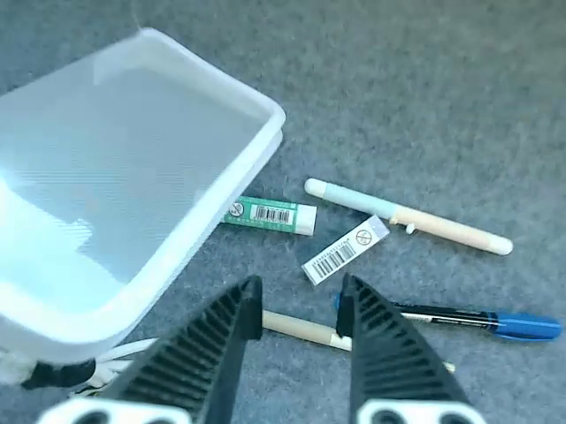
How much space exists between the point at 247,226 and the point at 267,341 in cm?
7.7

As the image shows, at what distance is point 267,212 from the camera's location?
0.259 m

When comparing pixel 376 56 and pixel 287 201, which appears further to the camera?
pixel 376 56

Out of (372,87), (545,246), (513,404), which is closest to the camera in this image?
(513,404)

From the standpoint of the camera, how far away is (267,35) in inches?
12.60

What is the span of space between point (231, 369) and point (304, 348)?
161 mm

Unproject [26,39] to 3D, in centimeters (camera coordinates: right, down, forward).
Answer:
(-21.3, -13.8, 31.6)

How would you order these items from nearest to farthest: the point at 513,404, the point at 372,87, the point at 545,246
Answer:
the point at 513,404 < the point at 545,246 < the point at 372,87

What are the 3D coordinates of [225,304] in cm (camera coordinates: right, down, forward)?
(-1.9, 2.6, 11.1)

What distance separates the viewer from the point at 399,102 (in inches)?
11.97

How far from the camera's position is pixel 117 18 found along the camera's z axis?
1.058 ft

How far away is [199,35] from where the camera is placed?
319 mm

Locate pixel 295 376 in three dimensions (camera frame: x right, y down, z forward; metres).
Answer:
(0.002, 0.102, 0.247)

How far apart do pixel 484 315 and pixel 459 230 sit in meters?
0.055

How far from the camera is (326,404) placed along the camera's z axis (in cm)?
24.3

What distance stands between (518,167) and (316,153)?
14.7cm

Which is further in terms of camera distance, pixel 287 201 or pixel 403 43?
pixel 403 43

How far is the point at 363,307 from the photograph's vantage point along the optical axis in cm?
11.0

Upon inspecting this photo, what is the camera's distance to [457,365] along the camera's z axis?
0.250 m

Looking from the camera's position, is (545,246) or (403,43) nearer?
(545,246)

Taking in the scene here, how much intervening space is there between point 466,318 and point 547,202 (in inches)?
4.23

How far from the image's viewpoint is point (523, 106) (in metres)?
0.304

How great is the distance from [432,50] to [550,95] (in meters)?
0.096
